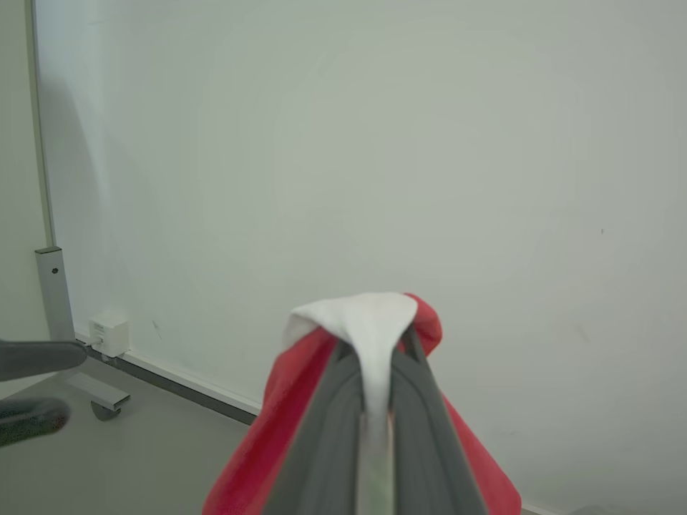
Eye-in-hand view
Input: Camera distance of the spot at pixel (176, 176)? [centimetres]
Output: 78.4 centimetres
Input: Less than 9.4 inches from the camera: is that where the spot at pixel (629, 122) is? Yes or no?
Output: no
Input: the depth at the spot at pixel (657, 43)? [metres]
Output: 0.399 metres
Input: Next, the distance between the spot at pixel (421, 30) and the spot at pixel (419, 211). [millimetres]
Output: 262 millimetres
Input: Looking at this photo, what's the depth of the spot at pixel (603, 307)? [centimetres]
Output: 47.8 centimetres
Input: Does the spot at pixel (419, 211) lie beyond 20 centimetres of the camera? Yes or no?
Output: yes
